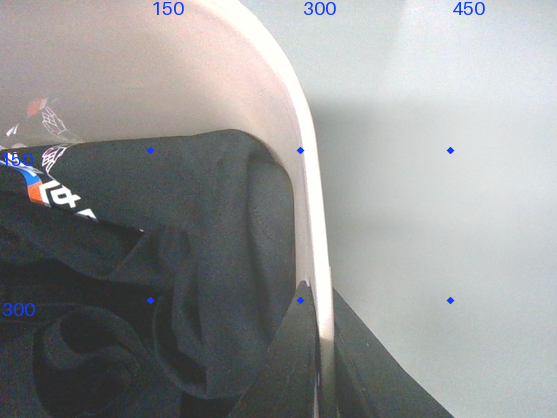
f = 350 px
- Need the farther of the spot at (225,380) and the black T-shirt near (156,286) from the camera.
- the black T-shirt near (156,286)
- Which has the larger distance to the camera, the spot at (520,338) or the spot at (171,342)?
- the spot at (520,338)
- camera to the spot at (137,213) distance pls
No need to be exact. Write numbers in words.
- eight inches
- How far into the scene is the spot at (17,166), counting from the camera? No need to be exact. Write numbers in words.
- nine inches
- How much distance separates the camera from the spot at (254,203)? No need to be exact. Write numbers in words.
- six inches
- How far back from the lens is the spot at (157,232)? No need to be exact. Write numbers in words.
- eight inches
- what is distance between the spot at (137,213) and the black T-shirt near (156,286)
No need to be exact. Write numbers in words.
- two inches
